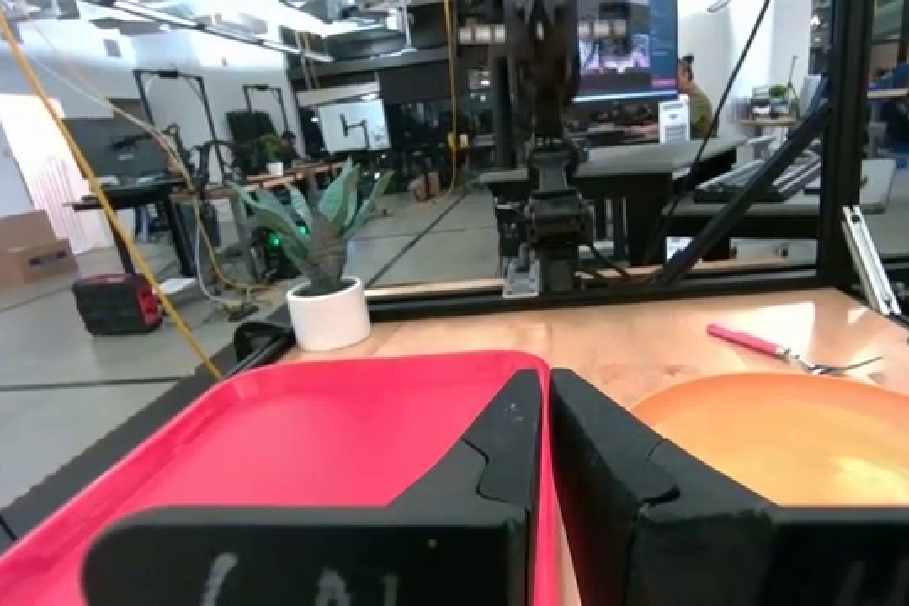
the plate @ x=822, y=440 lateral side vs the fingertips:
right
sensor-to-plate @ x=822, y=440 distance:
40 centimetres
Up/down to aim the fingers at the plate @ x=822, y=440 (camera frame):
down
